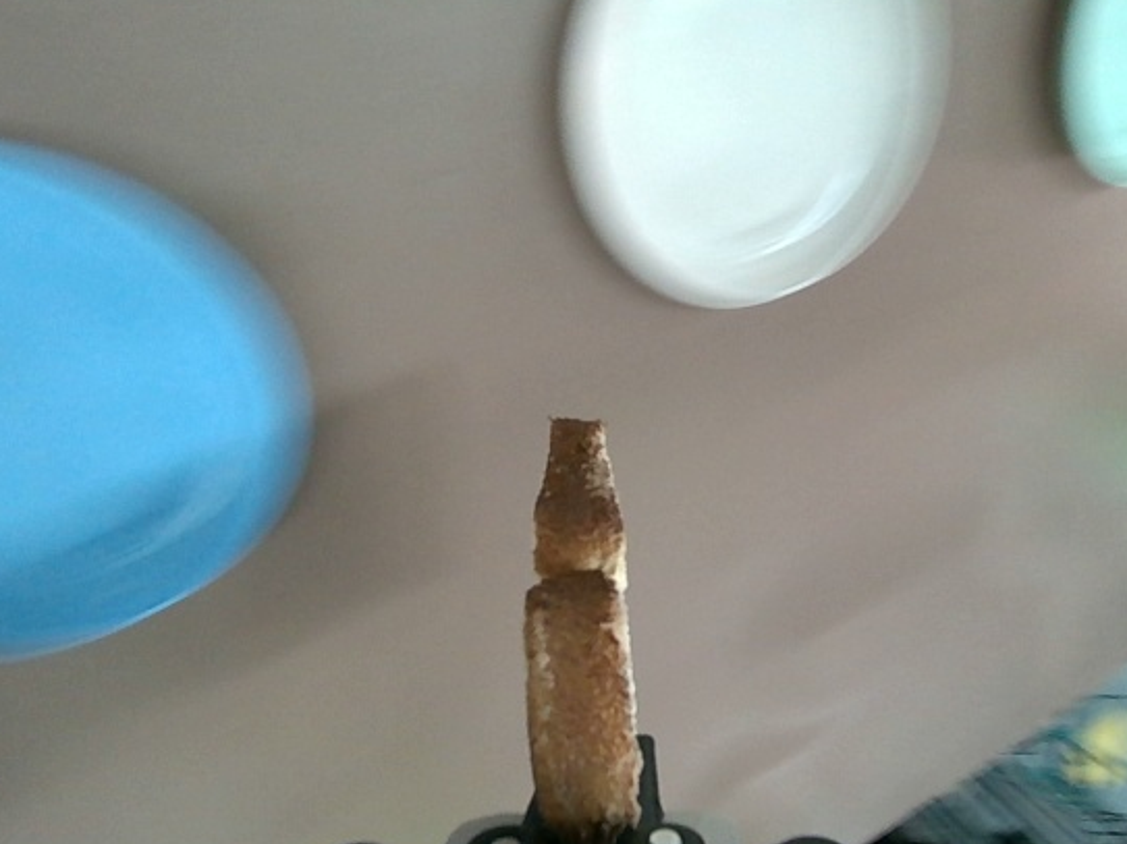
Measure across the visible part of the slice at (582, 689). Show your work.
Real size ≈ 1.9 cm
Edges: (525, 694), (635, 686)
Size in the image = √((635 - 525)² + (694 - 686)²) = 110 px
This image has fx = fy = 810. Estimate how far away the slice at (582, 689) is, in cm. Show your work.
Distance from the camera = focal length × real size / size in the image = 810 × 1.9 / 110 = 14.0 cm
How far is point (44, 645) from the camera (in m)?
0.346
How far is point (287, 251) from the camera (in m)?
0.340
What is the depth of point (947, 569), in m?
0.668
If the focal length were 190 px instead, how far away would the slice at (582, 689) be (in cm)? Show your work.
Distance from the camera = focal length × real size / size in the image = 190 × 1.9 / 110 = 3.3 cm
